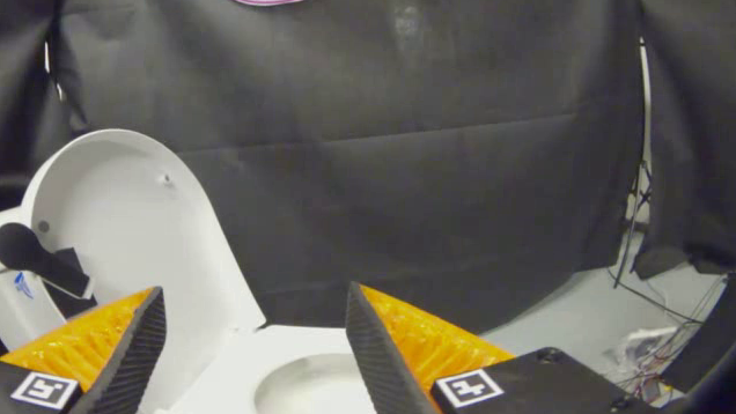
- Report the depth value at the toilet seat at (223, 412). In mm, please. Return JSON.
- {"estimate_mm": 387}
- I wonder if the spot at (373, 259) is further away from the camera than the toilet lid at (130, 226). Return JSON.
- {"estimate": true}
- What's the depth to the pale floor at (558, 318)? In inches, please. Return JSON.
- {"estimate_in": 41}
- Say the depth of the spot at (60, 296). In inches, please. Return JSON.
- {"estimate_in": 9}
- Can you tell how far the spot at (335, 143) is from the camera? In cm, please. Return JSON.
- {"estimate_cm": 73}
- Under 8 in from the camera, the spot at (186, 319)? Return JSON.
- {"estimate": false}
